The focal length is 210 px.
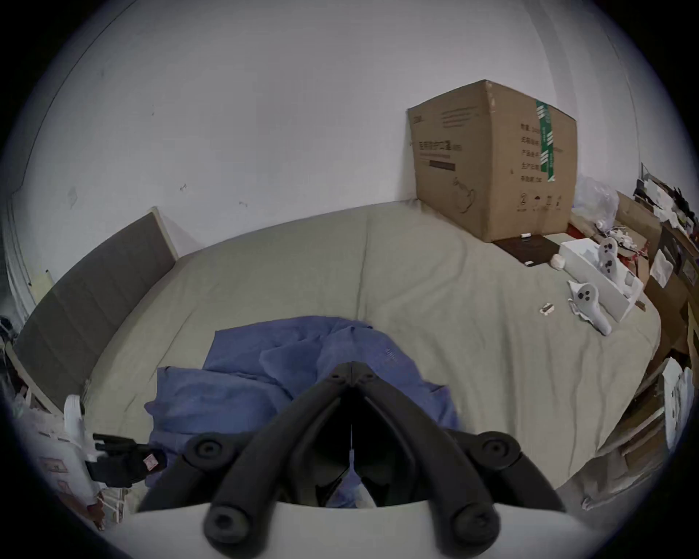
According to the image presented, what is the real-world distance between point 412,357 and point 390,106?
1.092 meters

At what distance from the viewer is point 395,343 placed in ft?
1.047

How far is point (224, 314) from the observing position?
0.459 meters

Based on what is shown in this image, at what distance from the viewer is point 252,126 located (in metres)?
0.750

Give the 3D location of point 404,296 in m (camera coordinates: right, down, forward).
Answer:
(0.113, 0.033, 0.415)

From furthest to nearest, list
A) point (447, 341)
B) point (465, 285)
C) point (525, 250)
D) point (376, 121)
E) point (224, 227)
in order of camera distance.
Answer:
point (224, 227) > point (376, 121) > point (525, 250) > point (465, 285) > point (447, 341)

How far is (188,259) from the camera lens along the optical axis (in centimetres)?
94.1

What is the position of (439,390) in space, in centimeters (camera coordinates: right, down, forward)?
(12.2, 15.0, 23.8)

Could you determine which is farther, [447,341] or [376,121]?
[376,121]

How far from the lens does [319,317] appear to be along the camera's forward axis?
39.9 centimetres

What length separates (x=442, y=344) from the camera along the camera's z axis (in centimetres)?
30.1

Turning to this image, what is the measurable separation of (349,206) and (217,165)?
2.453ft

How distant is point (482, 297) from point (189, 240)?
56.69 inches

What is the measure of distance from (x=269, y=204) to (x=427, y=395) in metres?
1.070

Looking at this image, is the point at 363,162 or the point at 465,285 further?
the point at 363,162

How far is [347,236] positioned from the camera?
0.721 metres

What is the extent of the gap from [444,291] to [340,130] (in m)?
0.891

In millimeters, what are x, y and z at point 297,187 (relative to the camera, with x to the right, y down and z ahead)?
(-262, -469, 964)

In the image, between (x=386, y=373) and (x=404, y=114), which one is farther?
(x=404, y=114)

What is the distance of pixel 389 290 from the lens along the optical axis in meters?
0.436

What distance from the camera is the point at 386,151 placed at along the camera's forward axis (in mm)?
909

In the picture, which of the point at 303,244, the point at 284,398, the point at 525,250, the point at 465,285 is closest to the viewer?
the point at 284,398

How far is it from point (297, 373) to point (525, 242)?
2.431 ft
